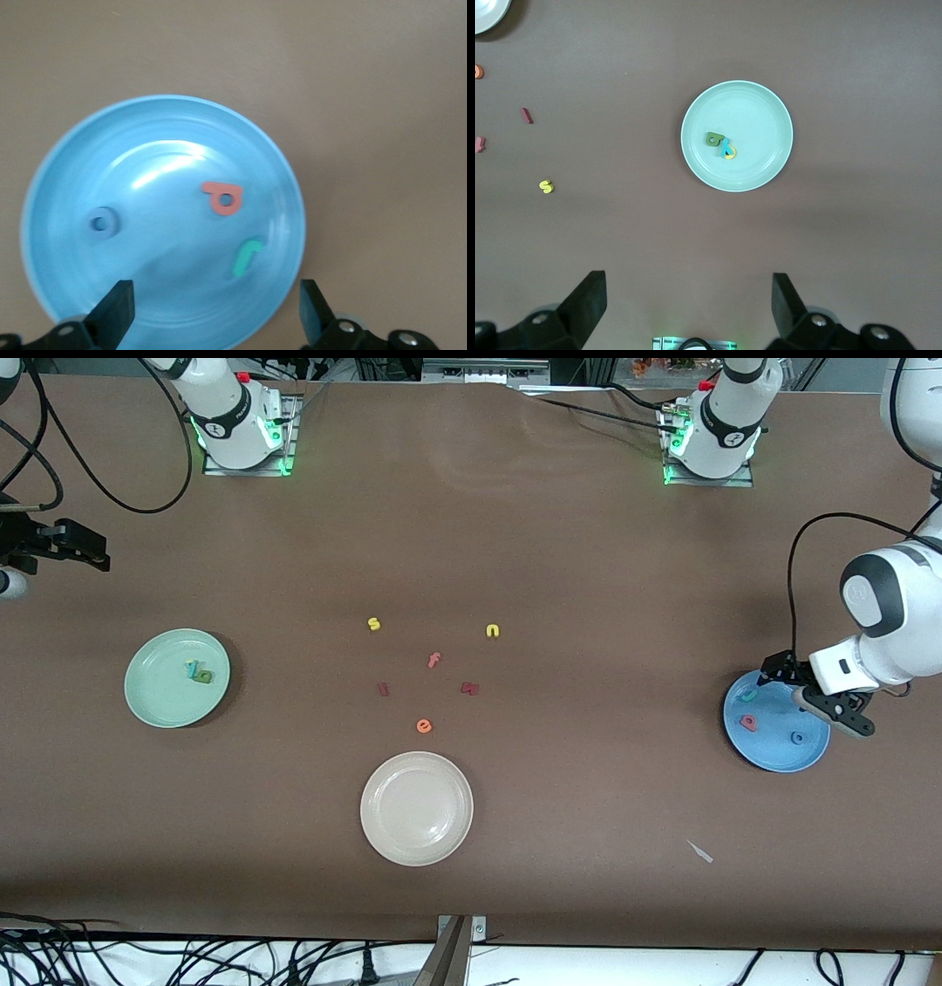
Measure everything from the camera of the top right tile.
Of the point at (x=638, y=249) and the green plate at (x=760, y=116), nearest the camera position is the green plate at (x=760, y=116).
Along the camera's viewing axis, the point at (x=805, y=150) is 531 millimetres out.
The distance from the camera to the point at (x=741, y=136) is 521 millimetres.
